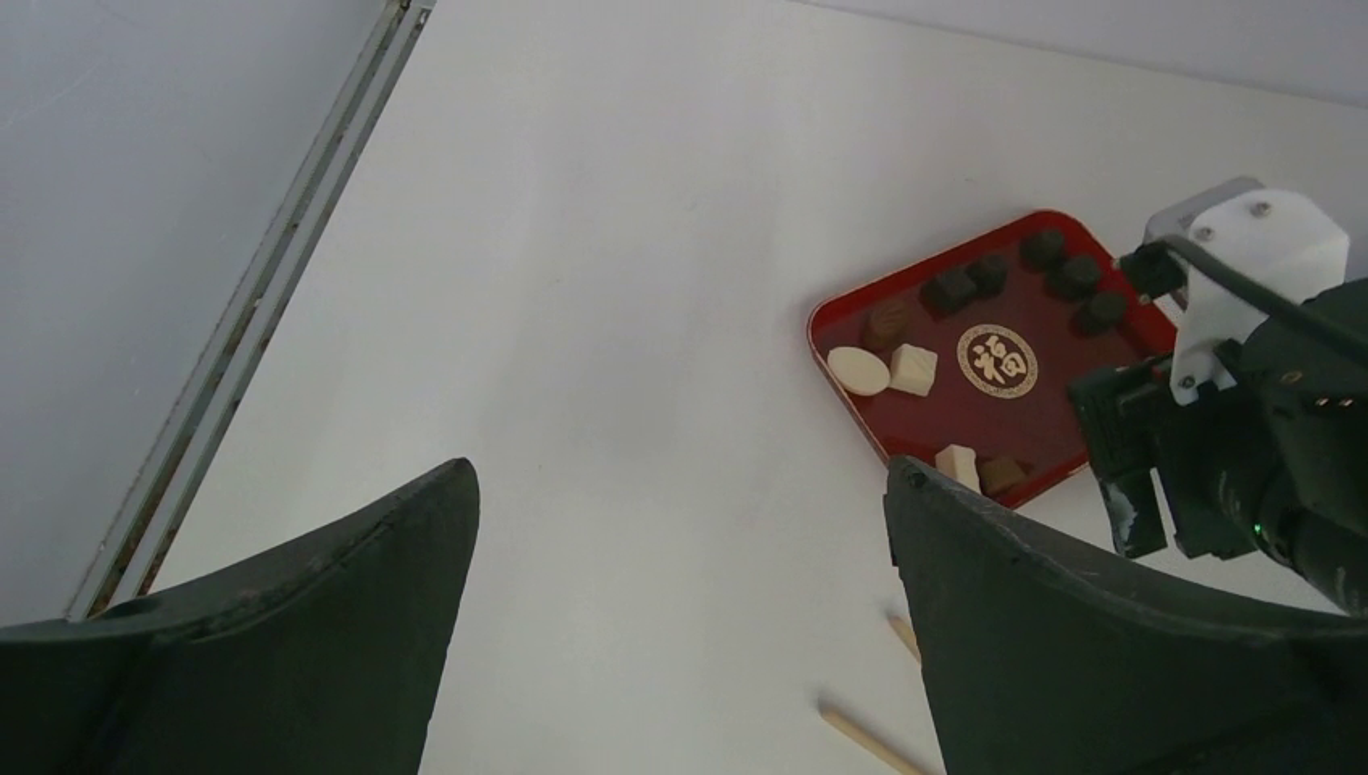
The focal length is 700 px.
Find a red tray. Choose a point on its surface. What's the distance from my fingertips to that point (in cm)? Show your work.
Where the fingertips would meet: at (680, 473), depth ≈ 14.9 cm
Red tray: at (1023, 427), depth ≈ 44.1 cm
Forward = object depth - fingertip depth = 44.1 - 14.9 = 29.2 cm
Right of the fingertips ≈ 21.6 cm
Down from the fingertips ≈ 0.6 cm
Distance = √(forward² + right² + down²) = √(29.2² + 21.6² + 0.6²) = 36.3 cm
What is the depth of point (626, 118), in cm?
52.5
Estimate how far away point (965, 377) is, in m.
0.453
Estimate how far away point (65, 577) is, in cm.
36.9
